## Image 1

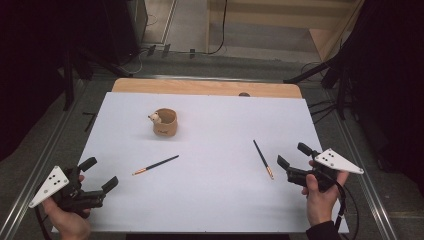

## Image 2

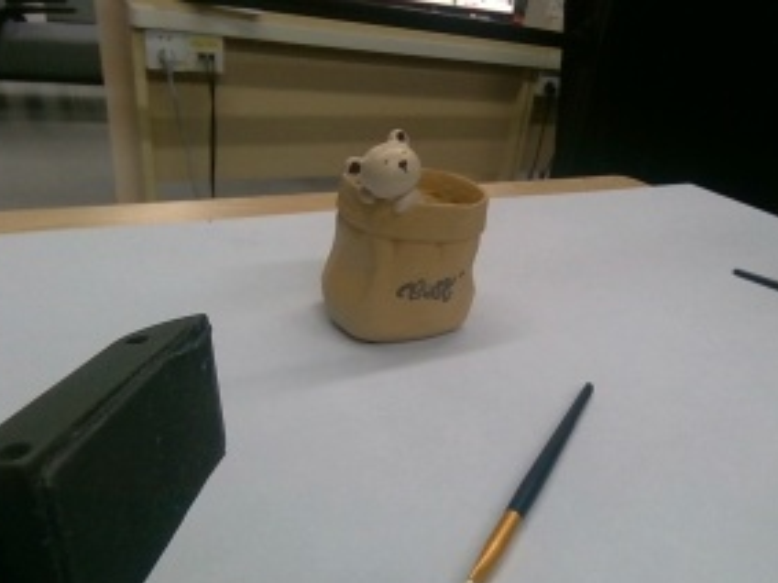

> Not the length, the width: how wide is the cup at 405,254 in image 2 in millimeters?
Roughly 74 millimetres.
